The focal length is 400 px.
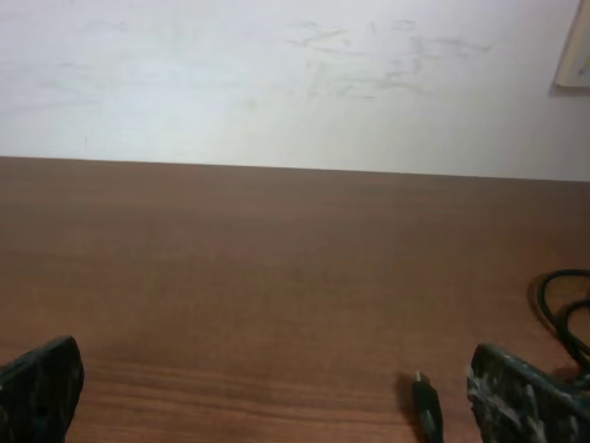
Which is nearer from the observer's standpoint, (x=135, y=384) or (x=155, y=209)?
(x=135, y=384)

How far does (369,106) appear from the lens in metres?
0.573

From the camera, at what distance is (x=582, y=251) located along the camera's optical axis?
0.450 m

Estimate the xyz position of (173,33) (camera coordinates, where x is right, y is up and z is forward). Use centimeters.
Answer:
(-16.5, 25.6, 53.3)

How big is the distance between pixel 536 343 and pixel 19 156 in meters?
0.744

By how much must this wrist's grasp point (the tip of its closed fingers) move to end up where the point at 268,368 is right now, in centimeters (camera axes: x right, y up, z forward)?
(-1.6, -7.5, 20.3)

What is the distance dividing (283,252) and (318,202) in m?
0.128

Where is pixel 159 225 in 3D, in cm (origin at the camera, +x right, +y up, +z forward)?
(-16.1, -0.5, 46.5)

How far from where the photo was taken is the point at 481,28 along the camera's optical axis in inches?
20.49

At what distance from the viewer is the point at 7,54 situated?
1.811 ft

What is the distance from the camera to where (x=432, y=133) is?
0.590 meters

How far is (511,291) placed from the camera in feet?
1.267

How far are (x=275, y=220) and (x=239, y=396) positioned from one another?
24.4 centimetres

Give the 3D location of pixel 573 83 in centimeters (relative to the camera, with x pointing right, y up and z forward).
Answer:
(37.2, 18.5, 54.5)

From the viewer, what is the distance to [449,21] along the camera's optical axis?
1.698 ft

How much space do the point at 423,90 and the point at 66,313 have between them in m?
0.510

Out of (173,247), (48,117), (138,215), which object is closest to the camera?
(173,247)

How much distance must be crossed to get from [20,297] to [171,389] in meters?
0.186

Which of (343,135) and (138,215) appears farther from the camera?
(343,135)

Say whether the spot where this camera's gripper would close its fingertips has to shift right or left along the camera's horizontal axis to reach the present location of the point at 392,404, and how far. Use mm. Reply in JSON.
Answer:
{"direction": "right", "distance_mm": 71}

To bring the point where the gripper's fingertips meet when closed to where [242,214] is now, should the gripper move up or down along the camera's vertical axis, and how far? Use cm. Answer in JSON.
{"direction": "up", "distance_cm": 4.3}

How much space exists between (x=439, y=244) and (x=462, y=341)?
0.474ft

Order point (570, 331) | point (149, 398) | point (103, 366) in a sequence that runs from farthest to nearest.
point (570, 331), point (103, 366), point (149, 398)

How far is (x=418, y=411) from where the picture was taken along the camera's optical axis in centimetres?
26.3

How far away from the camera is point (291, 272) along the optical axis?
1.311 feet

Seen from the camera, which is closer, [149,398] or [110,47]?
[149,398]

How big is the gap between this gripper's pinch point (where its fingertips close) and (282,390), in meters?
0.206
